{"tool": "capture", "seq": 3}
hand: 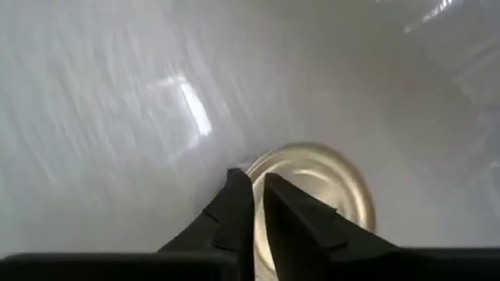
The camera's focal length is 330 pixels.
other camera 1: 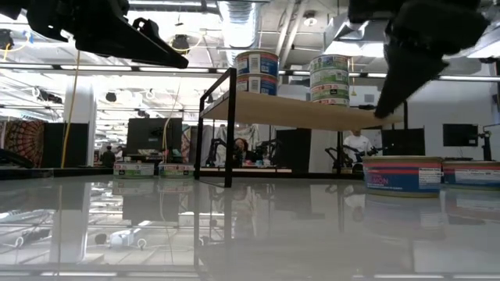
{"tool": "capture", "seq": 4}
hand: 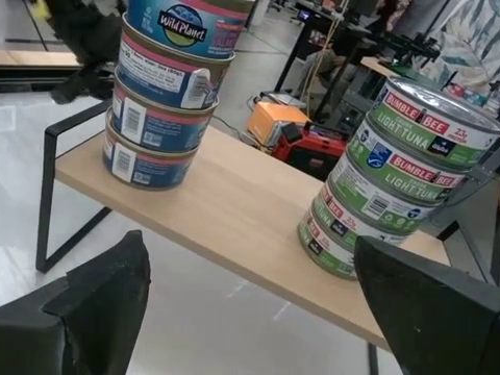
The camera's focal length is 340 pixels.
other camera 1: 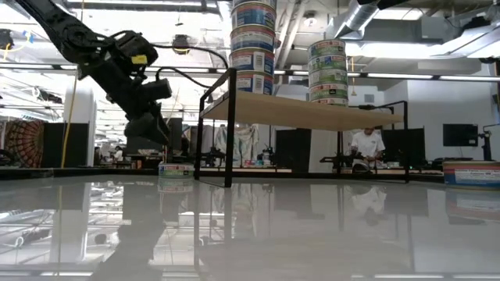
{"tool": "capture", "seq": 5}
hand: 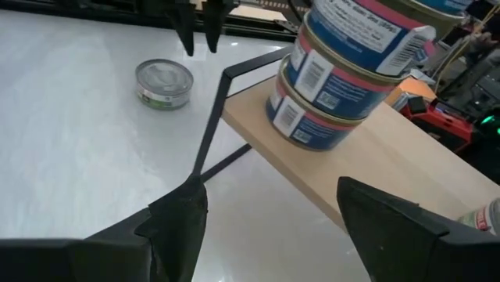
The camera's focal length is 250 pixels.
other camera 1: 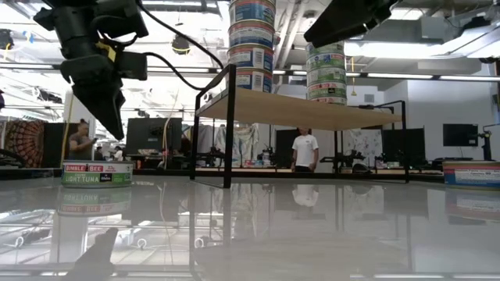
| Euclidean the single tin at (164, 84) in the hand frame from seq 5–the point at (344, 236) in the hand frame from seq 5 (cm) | 35.5 |
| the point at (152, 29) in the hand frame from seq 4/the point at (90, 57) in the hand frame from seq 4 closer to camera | point at (152, 29) in the hand frame from seq 4 |
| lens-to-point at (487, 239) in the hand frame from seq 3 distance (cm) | 27.5 |
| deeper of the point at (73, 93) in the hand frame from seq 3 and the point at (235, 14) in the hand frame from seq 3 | point at (235, 14) in the hand frame from seq 3 |
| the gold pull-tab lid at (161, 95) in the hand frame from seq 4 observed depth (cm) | 23.7 |
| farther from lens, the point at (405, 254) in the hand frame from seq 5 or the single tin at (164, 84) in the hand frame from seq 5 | single tin at (164, 84) in the hand frame from seq 5 |
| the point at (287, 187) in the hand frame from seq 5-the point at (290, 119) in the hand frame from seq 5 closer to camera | point at (290, 119) in the hand frame from seq 5 |
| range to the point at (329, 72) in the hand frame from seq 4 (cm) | 308.4 |
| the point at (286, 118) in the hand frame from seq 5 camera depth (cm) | 20.9 |
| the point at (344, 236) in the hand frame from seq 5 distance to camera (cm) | 35.7 |
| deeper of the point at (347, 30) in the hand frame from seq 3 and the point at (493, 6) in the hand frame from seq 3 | point at (493, 6) in the hand frame from seq 3 |
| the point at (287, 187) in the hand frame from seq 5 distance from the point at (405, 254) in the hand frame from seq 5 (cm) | 31.7 |
